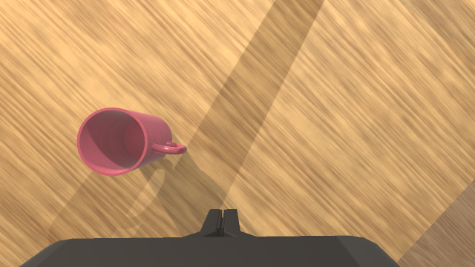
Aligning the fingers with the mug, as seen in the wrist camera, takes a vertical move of 0.022 metres up.
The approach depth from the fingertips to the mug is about 0.214 metres.
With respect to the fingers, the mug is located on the left.
